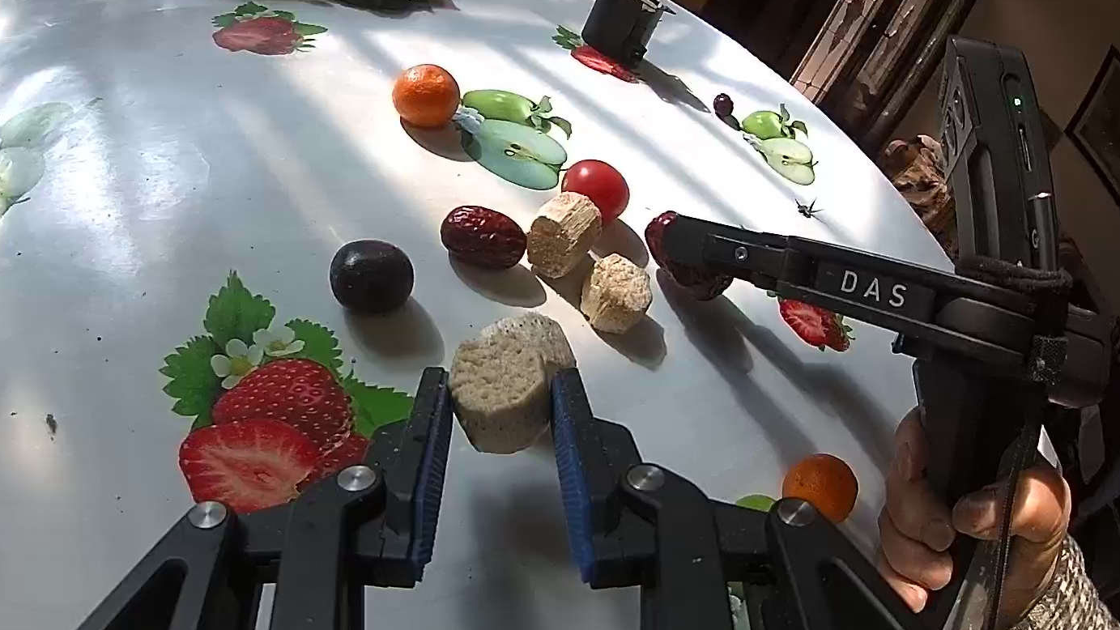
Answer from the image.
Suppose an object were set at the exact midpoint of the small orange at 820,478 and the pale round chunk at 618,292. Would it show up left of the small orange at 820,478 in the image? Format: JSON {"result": "yes"}
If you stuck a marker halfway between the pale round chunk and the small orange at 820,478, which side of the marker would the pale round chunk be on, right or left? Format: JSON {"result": "left"}
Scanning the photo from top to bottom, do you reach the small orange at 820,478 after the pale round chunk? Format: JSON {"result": "yes"}
